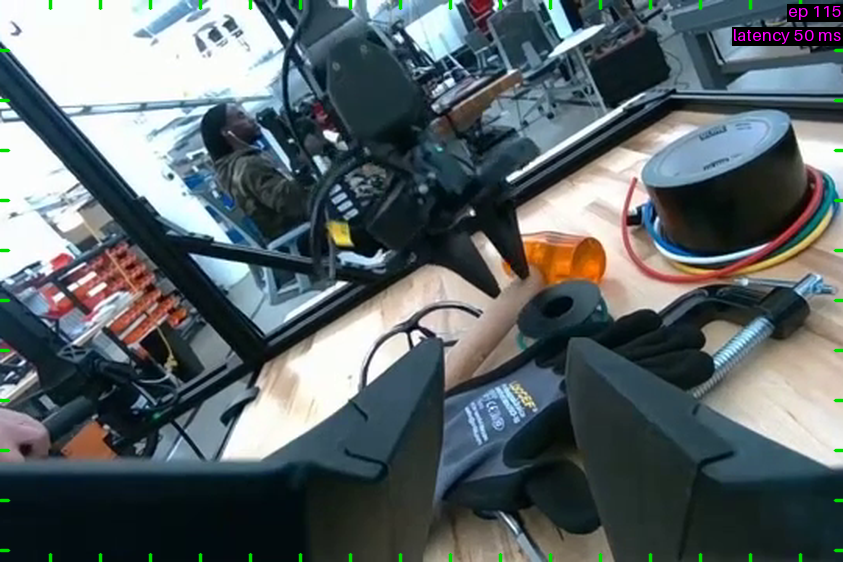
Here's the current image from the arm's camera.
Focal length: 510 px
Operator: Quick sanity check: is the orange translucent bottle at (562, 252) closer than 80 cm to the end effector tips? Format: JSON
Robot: {"estimate": true}
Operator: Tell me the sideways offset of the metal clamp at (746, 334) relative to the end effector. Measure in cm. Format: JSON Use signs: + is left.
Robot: {"left_cm": -15.5}
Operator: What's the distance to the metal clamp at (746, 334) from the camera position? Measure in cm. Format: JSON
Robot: {"estimate_cm": 28.9}
